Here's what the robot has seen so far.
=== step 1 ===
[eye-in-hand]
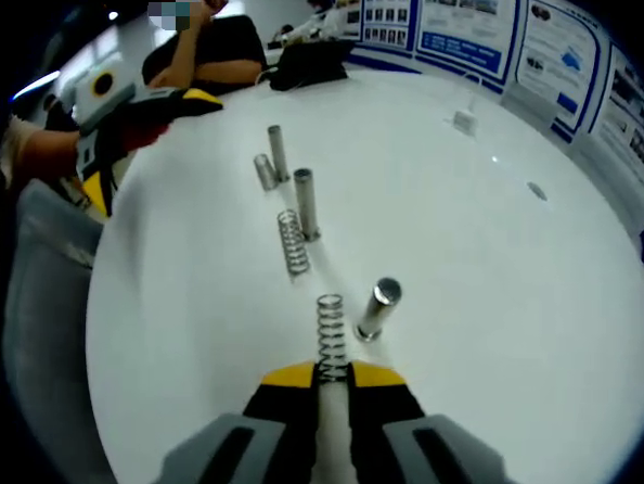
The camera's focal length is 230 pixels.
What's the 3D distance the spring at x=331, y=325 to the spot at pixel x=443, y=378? 3.1 in.
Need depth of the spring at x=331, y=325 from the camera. 5.2 in.
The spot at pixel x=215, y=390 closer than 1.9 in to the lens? No.
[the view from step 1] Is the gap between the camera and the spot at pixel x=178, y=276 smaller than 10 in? Yes.
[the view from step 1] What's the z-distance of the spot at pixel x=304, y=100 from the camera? 15.4 in.
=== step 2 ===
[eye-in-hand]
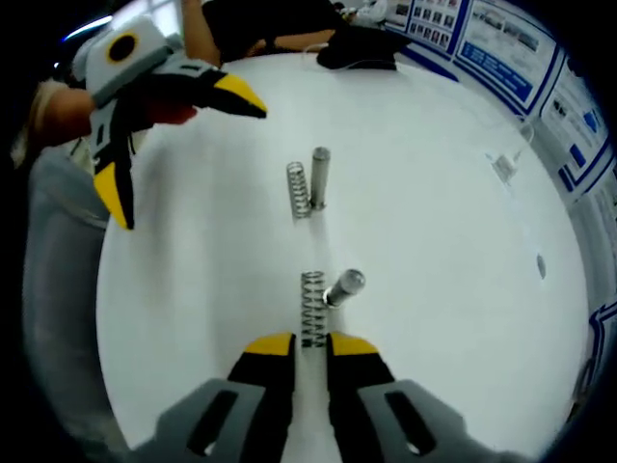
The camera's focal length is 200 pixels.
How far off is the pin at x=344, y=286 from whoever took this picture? 3.3 in.
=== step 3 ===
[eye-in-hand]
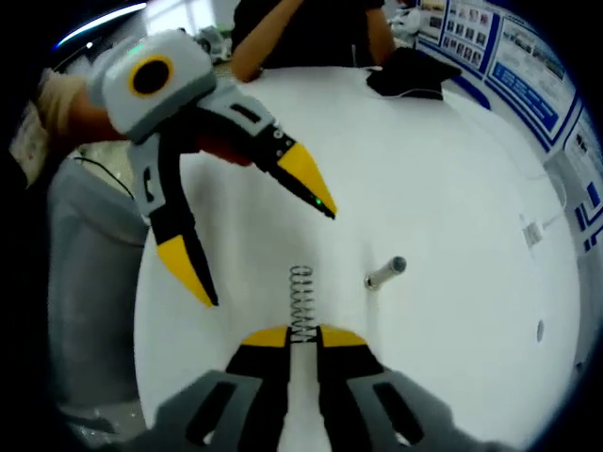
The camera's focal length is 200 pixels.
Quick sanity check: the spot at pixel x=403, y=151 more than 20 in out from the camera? No.
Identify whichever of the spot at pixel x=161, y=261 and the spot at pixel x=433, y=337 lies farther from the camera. The spot at pixel x=161, y=261.
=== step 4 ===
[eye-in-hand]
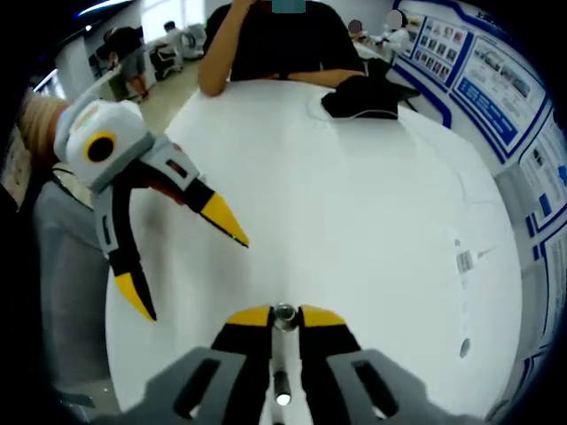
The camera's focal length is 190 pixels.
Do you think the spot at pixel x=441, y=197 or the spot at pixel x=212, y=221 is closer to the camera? The spot at pixel x=212, y=221.
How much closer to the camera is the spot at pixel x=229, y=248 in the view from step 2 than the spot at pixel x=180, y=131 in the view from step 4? 6.0 in.
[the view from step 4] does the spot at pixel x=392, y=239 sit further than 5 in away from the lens Yes.
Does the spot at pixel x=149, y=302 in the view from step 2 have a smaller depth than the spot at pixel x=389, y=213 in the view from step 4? Yes.
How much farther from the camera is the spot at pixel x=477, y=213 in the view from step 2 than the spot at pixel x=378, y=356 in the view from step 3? 1.6 in.
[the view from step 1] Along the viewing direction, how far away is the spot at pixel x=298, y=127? 11.8 in.
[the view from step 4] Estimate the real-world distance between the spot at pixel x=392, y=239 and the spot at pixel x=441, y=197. 7.6 in.
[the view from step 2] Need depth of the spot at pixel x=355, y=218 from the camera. 6.5 in.
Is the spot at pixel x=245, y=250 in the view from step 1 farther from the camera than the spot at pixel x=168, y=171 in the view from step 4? Yes.
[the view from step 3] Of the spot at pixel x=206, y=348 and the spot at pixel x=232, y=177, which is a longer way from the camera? The spot at pixel x=232, y=177.
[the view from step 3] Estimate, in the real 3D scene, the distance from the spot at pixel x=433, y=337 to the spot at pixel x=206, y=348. 8.3 in.
